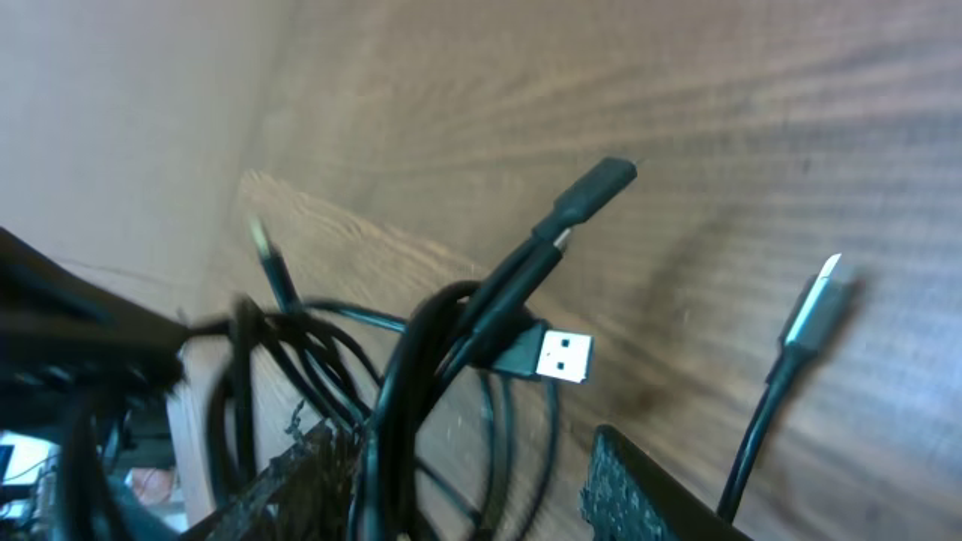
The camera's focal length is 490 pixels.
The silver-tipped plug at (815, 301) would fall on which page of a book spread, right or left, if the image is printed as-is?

right

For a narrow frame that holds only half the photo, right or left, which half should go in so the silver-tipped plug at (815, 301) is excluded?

left

